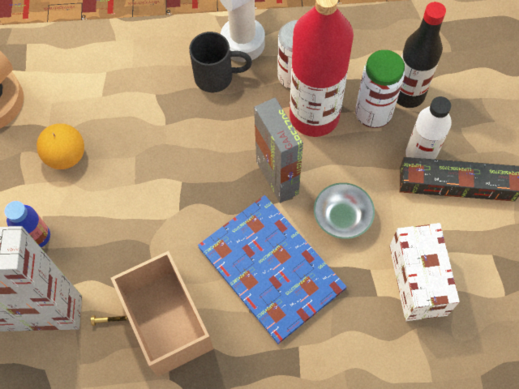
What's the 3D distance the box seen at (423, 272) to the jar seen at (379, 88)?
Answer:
Looks like 11.6 inches.
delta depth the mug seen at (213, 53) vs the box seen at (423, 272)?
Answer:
Roughly 9.0 inches.
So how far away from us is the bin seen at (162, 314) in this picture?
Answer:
About 44.0 inches from the camera.
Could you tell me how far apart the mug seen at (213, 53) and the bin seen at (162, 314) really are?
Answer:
Around 18.7 inches.
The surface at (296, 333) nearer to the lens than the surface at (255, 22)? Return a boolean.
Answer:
true
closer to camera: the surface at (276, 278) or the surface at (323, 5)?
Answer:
The closer one is the surface at (323, 5).
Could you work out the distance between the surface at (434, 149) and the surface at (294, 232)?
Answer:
Approximately 10.3 inches.
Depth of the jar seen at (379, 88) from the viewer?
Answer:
Roughly 44.4 inches.
